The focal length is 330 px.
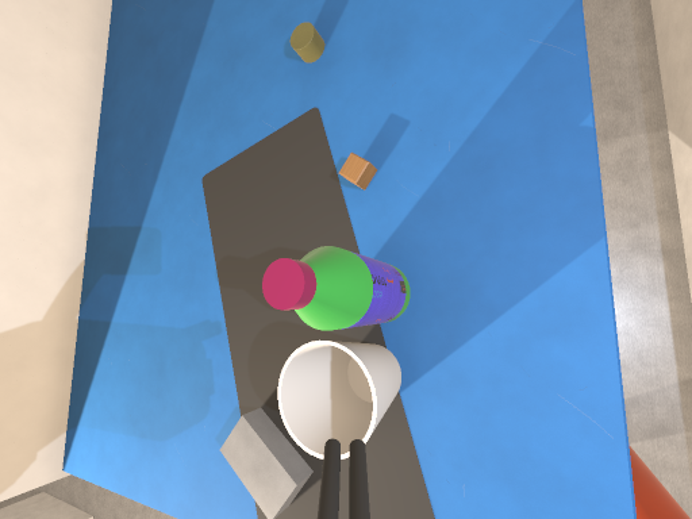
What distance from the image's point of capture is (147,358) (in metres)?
0.484

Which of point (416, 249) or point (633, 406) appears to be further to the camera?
point (633, 406)

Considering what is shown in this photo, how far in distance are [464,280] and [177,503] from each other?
1.478 feet

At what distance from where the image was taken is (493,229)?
0.981ft

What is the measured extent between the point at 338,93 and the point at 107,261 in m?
0.468

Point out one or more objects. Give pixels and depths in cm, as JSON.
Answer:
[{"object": "cup", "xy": [337, 392], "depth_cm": 31.7}, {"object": "cylinder", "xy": [307, 42], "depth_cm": 38.9}, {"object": "block", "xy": [358, 170], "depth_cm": 33.8}, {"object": "bottle", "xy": [337, 288], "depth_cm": 21.1}]

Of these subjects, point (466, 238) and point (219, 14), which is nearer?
point (466, 238)

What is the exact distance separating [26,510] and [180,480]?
223.4 centimetres

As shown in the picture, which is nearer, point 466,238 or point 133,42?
point 466,238

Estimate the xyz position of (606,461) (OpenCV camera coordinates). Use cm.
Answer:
(19.1, 14.9, 24.6)

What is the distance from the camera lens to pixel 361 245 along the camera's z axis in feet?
1.165

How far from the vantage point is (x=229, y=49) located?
48.7cm

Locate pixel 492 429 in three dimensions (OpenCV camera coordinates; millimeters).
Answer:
(123, 142, 281)

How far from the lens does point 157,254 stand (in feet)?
1.651

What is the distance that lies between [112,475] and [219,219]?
407 mm

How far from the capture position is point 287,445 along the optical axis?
1.177 feet

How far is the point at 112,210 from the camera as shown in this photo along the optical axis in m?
0.570

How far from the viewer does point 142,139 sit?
557 millimetres
